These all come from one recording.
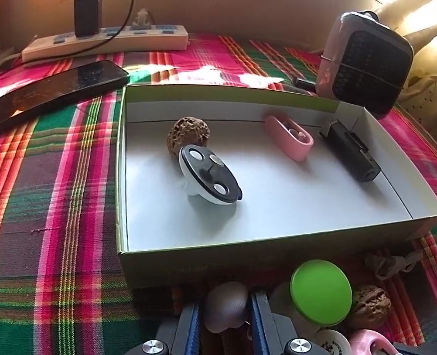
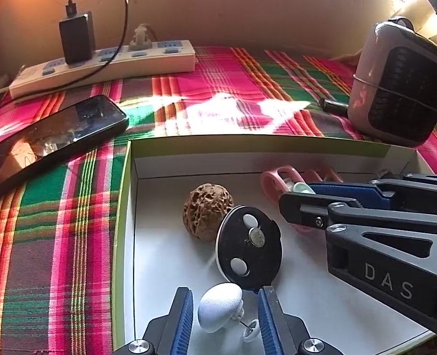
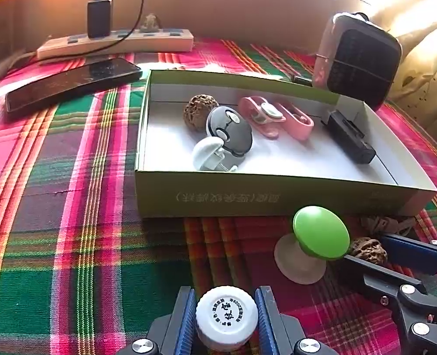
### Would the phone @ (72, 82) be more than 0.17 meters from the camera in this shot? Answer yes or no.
yes

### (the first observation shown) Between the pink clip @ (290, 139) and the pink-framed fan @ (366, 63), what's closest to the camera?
the pink clip

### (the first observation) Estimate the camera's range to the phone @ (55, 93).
~0.223 meters

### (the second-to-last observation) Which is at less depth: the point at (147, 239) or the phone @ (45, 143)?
the point at (147, 239)

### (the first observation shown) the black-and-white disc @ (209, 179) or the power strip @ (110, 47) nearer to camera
the black-and-white disc

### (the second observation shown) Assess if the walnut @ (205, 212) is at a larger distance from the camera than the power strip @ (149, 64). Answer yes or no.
no

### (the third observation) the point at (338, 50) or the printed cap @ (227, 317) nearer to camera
the printed cap @ (227, 317)

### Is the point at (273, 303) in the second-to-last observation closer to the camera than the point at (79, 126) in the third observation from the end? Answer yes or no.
yes

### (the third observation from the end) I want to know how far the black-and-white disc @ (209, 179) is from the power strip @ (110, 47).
~0.308 meters

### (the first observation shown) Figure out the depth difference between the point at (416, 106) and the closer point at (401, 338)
~0.489 meters

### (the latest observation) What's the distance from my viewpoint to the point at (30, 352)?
~0.083 meters

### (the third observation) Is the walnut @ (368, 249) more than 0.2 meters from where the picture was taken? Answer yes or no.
no

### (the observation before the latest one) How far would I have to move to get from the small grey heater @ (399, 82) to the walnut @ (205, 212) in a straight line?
~0.232 meters

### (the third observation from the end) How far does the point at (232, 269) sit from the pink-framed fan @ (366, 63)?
~0.292 meters

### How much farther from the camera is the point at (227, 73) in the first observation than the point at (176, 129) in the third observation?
0.109 meters

